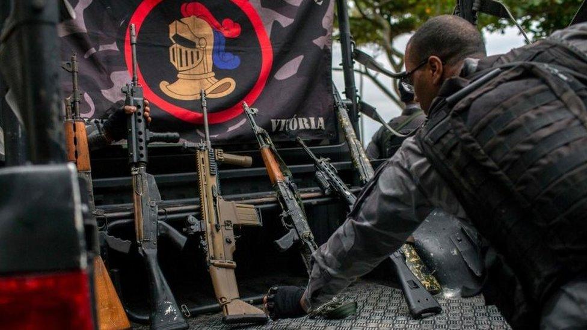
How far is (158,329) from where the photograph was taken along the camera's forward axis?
8.69 feet

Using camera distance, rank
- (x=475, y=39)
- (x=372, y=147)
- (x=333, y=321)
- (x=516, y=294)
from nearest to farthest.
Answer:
(x=516, y=294) < (x=475, y=39) < (x=333, y=321) < (x=372, y=147)

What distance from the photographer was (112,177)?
334 cm

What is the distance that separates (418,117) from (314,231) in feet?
5.29

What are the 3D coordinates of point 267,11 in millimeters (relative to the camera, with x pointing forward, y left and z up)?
(3861, 166, 972)

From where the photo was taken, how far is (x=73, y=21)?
3336 mm

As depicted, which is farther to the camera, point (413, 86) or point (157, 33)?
point (157, 33)

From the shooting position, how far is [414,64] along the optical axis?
196 centimetres

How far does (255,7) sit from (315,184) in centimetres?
118

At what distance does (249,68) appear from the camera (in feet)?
12.4

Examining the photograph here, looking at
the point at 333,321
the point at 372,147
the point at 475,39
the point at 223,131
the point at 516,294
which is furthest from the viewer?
the point at 372,147

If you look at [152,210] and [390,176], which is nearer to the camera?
[390,176]

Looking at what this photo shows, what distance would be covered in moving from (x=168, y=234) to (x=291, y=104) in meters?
1.26

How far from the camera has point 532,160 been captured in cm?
138

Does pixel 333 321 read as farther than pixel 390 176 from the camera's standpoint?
Yes

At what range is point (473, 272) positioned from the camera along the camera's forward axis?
289 cm

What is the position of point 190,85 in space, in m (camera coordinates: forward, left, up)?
(3.64, 0.61, 0.48)

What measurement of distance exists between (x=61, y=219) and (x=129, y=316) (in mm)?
2292

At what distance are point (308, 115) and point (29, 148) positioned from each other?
315 centimetres

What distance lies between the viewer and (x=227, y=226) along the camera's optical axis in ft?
10.4

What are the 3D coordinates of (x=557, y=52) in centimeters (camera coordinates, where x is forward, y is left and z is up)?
(155, -67, 29)

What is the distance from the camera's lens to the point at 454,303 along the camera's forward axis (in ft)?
9.11

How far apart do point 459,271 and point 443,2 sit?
9416 mm
